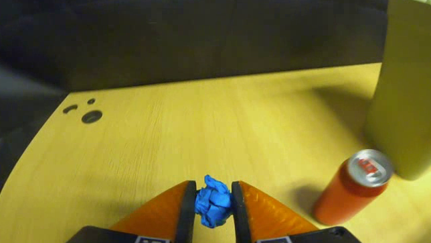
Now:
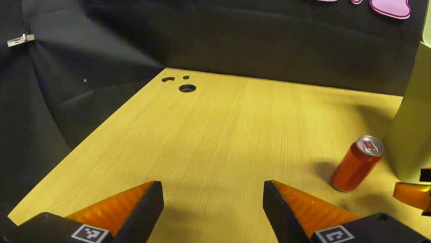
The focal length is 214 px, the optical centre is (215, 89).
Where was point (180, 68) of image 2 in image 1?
[84, 90]
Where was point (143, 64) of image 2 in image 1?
[42, 94]
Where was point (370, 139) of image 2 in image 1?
[368, 155]
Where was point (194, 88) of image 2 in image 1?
[100, 114]
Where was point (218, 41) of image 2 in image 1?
[112, 45]
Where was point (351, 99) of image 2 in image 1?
[304, 81]
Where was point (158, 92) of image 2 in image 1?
[59, 129]
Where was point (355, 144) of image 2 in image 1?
[344, 169]
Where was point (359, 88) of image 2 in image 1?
[310, 66]
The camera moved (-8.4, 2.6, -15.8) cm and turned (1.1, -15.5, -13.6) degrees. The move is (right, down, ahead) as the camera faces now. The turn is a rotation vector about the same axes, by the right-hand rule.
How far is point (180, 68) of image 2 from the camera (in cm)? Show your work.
In image 1: (84, 90)
Lens distortion: too large to triangulate
Depth by eye: about 73.9 cm
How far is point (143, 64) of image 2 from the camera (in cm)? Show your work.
In image 1: (42, 94)
Lens distortion: too large to triangulate
Depth by eye: about 72.3 cm
